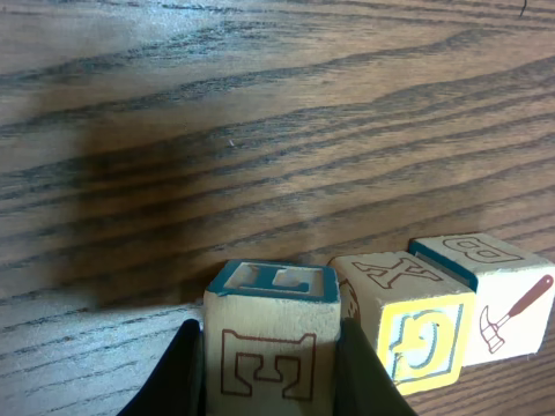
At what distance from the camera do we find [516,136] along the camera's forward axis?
13.1 centimetres

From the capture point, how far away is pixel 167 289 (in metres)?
0.105

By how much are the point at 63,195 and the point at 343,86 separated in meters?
0.080

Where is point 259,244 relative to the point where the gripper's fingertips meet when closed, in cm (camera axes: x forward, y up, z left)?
(1.6, 2.3, 0.1)

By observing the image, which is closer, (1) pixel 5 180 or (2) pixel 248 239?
(1) pixel 5 180

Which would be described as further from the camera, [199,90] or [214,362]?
[199,90]

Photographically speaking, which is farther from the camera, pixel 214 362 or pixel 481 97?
pixel 481 97

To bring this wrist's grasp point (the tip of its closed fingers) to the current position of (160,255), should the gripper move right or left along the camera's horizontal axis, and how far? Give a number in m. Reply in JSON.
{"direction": "left", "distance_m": 0.028}

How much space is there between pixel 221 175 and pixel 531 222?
0.121 meters

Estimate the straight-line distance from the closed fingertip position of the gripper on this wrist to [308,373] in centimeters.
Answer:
2.9

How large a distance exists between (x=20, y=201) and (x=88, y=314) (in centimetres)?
3.5

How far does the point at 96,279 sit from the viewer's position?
9.8 cm

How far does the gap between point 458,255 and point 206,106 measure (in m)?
0.085

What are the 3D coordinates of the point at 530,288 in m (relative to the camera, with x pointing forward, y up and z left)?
(0.108, -0.023, -0.071)

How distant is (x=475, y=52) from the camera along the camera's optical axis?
0.385 feet

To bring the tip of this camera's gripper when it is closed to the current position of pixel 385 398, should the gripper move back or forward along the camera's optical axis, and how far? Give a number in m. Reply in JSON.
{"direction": "back", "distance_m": 0.034}

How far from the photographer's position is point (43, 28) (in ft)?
0.263

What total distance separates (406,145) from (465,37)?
0.118 ft

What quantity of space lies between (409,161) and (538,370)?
0.419ft

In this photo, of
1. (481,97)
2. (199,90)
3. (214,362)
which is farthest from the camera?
(481,97)

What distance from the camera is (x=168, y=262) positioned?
103mm

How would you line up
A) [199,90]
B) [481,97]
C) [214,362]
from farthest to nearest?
[481,97] → [199,90] → [214,362]

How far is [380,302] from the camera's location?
9.6 cm

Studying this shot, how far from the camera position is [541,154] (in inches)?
5.41

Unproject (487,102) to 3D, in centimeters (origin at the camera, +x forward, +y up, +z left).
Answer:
(12.4, 3.4, -6.8)

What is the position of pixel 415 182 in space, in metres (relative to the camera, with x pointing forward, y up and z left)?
(0.123, 0.008, -0.044)

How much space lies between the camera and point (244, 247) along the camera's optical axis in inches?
4.31
